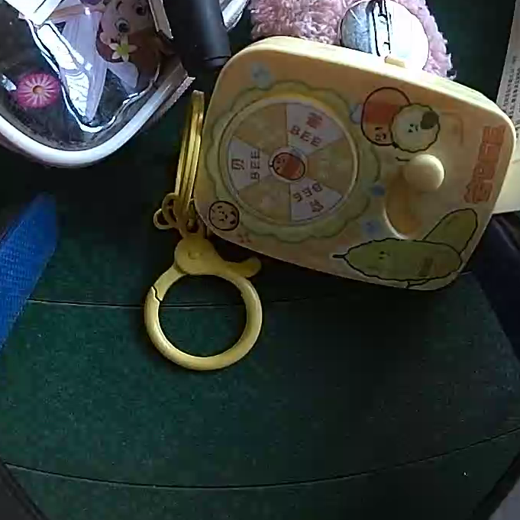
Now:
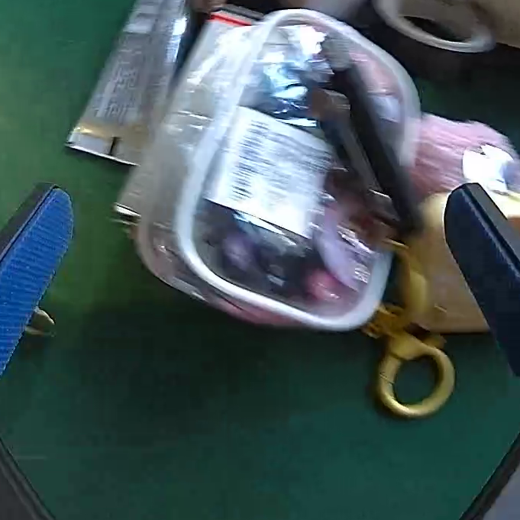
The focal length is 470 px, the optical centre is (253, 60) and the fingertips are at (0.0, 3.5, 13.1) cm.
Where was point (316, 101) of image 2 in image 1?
out of view
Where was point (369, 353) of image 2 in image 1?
[152, 253]
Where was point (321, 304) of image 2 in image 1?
[33, 117]
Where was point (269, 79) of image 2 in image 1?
out of view
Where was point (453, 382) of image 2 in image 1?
[258, 334]
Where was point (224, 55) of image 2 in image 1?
out of view
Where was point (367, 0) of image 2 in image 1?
out of view
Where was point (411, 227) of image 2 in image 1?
[206, 63]
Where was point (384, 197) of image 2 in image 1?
[159, 1]
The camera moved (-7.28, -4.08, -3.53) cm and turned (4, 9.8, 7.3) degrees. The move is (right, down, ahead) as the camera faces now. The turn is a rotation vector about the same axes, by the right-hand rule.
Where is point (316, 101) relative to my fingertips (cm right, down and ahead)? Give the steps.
Match in image 1: out of view, so can't triangulate
Depth by eye ≈ 13.3 cm
Right of the camera = (x − centre x) × depth / focal length = (316 − 253) × 13.3 / 470 = 1.8 cm
Down from the camera = (y − centre y) × depth / focal length = (101 − 60) × 13.3 / 470 = 1.2 cm
Offset = (right, down, depth) − fingertips = (1.8, 1.2, 13.3) − (0.0, 3.5, 13.1) = (1.8, -2.3, 0.2) cm
Would closing now pinch that exact spot? no
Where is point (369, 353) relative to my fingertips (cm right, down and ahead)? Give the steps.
Match in image 1: (152, 253)
Lens distortion: too large to triangulate
Depth by eye ≈ 13.1 cm
Right of the camera ≈ 3.9 cm
Down from the camera ≈ 9.8 cm
Offset = (right, down, depth) − fingertips = (3.9, 9.8, 13.1) − (0.0, 3.5, 13.1) = (3.9, 6.3, 0.0) cm
Would closing now pinch that exact spot? no
